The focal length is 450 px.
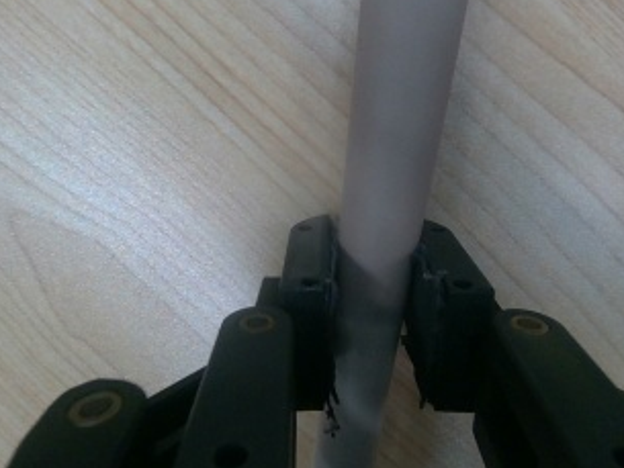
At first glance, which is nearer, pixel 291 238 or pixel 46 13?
pixel 291 238

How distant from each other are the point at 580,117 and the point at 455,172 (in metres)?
0.034

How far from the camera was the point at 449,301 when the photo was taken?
7.2 cm

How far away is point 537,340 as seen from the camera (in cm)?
6.5

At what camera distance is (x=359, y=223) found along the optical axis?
0.261 feet

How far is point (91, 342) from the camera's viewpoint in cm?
11.4

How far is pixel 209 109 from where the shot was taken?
0.361ft

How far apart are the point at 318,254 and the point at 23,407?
0.092 m

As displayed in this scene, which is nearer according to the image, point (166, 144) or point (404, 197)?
point (404, 197)

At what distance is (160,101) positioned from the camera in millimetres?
110

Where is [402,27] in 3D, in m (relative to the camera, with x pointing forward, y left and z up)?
(0.066, -0.014, 0.031)

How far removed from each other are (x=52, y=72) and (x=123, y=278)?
54mm

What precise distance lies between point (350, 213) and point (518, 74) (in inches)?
2.48

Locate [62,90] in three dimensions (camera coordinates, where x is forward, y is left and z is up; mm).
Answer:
(110, 61, 35)

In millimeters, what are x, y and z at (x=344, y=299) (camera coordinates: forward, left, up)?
(85, -6, -13)

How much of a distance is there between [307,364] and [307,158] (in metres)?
0.053

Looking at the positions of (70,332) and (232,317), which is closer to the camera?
(232,317)

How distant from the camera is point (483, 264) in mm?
111

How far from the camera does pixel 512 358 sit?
0.062m

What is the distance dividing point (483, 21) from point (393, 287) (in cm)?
7.2

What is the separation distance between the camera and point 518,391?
60 millimetres
